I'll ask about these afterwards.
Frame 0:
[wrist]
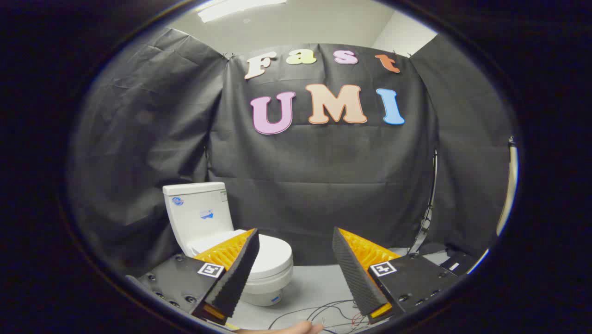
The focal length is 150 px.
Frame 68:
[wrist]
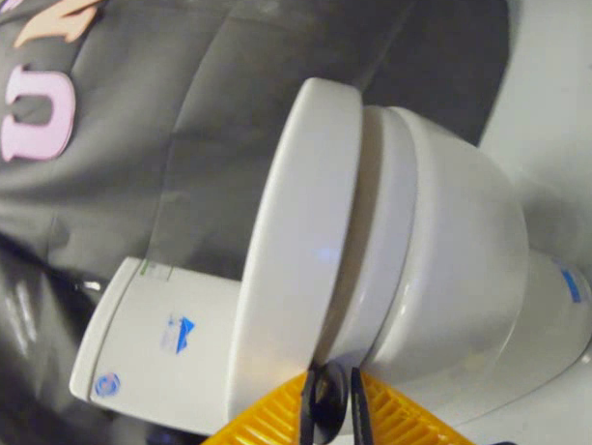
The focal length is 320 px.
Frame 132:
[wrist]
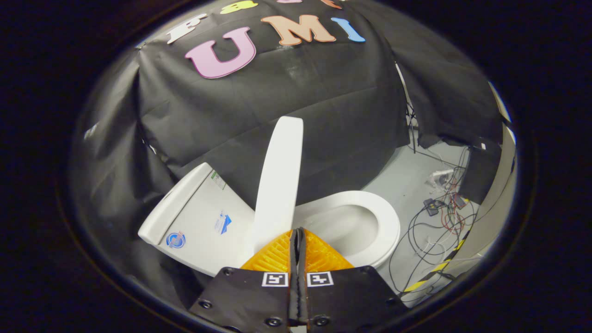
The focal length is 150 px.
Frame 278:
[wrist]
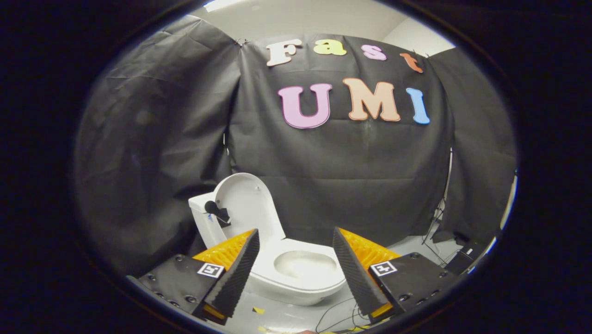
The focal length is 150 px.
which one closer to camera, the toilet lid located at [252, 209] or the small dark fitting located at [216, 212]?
small dark fitting
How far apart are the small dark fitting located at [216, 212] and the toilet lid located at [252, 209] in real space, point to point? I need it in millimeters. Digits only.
219
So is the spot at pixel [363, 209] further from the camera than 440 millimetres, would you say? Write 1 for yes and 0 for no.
1
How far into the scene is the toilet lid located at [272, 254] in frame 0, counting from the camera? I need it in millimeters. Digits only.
490
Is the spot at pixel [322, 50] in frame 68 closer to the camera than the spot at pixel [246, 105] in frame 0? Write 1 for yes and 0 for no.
1
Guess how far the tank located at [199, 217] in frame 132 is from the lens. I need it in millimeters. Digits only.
291
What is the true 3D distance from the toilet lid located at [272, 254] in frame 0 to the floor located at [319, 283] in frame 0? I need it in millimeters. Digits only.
464
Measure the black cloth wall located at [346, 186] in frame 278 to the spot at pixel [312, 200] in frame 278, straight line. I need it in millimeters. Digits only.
213
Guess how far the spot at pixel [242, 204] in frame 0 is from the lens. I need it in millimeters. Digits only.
926
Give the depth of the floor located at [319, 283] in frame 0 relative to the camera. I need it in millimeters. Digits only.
649
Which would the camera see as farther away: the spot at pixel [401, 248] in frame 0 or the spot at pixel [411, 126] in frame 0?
spot at pixel [401, 248] in frame 0
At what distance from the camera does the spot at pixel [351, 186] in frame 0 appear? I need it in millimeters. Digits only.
790
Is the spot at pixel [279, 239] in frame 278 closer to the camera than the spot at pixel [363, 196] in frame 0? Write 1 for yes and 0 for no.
1
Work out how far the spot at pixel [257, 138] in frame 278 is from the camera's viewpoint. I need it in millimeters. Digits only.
850
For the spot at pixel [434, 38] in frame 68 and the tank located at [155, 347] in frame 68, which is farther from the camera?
spot at pixel [434, 38] in frame 68
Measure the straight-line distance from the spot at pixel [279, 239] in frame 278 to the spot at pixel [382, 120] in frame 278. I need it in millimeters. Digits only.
909
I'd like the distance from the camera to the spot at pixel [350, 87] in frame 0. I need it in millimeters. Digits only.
737
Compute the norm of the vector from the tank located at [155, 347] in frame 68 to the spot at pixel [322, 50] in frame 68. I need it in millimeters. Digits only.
693
